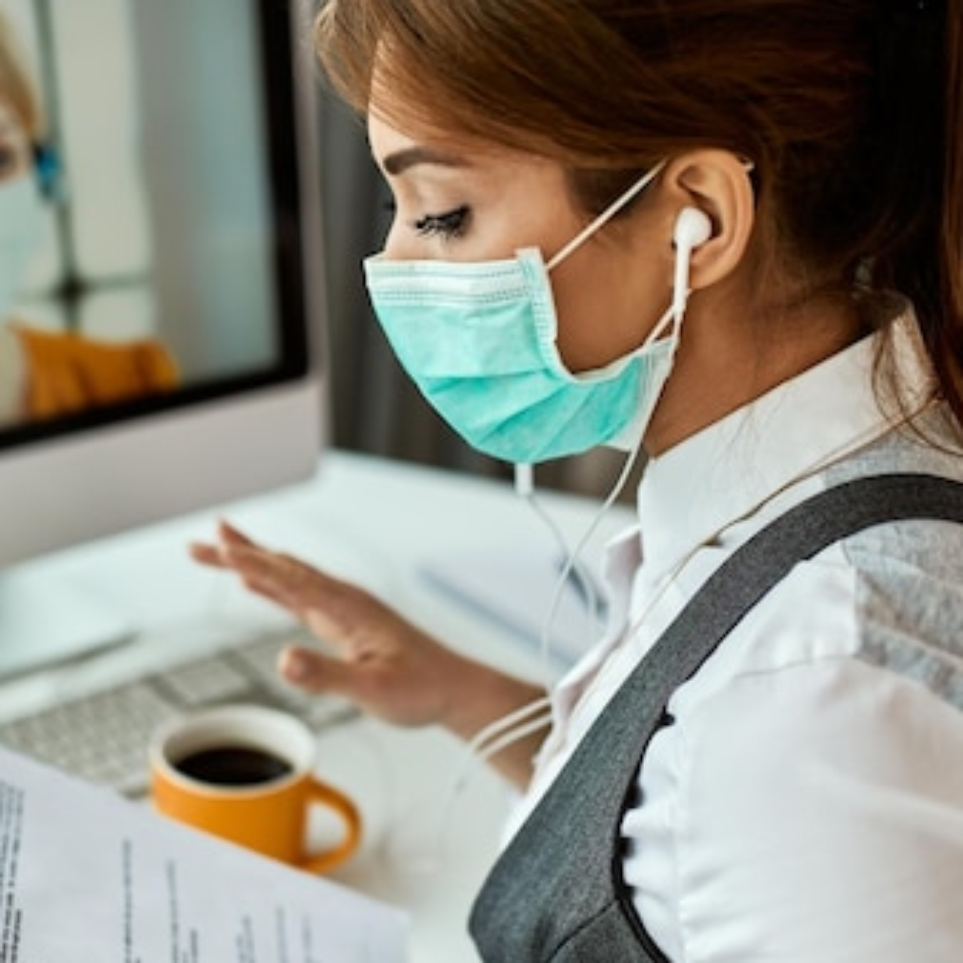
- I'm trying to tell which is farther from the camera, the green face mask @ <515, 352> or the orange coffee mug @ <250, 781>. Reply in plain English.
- Given the green face mask @ <515, 352> and the orange coffee mug @ <250, 781>, the farther one from the lens is the orange coffee mug.
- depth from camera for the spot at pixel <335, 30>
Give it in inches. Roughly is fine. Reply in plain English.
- Looking through the camera, the spot at pixel <335, 30> is about 38 inches away.
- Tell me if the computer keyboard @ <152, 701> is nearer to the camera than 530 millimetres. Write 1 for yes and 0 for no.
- 0
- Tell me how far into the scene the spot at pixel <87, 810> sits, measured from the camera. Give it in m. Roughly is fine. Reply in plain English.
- The spot at pixel <87, 810> sits 1.07 metres from the camera.
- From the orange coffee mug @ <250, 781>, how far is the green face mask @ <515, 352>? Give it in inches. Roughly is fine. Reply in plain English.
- Taking depth into account, the orange coffee mug @ <250, 781> and the green face mask @ <515, 352> are 11 inches apart.
